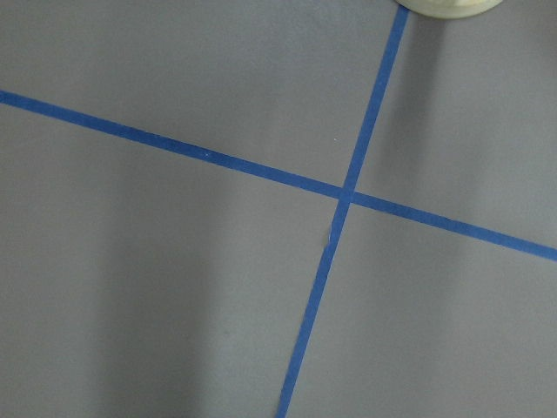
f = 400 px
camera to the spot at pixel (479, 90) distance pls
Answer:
Its depth is about 331 mm.
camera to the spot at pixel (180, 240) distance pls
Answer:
Its depth is about 330 mm.
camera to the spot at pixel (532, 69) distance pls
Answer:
Its depth is about 332 mm.
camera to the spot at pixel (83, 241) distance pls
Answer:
Its depth is about 327 mm.
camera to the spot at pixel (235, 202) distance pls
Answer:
Its depth is about 330 mm.
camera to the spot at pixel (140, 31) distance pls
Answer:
Its depth is about 316 mm.
